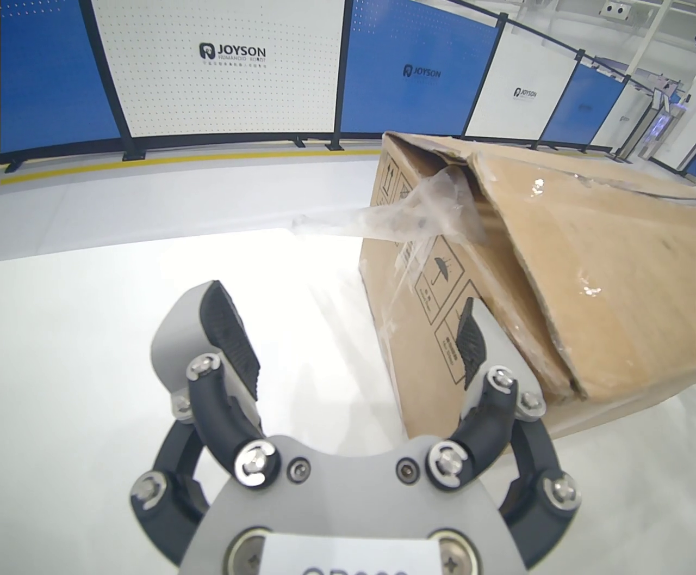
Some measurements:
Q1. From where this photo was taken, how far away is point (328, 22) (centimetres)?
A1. I'd estimate 163.7 centimetres.

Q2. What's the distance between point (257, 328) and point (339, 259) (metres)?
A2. It's about 0.143 metres.

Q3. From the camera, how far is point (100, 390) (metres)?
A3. Roughly 0.201 metres from the viewpoint.

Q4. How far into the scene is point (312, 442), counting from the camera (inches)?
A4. Depth: 7.9 inches.

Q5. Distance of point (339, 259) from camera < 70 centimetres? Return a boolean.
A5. True

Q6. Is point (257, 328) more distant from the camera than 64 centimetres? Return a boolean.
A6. False

